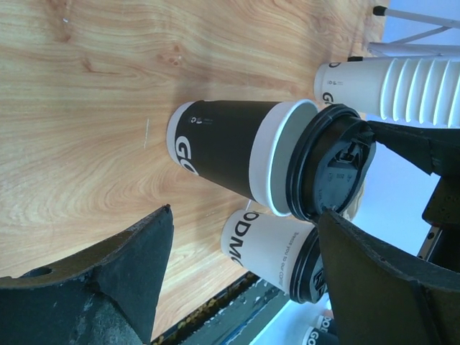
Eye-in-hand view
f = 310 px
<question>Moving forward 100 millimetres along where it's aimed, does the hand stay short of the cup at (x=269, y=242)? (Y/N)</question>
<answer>N</answer>
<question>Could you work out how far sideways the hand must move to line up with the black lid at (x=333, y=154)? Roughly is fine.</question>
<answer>Right 56 millimetres</answer>
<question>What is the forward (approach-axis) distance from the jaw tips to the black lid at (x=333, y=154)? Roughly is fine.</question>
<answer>Around 56 millimetres</answer>
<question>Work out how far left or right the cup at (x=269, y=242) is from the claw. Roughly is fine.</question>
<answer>Right 23 millimetres</answer>
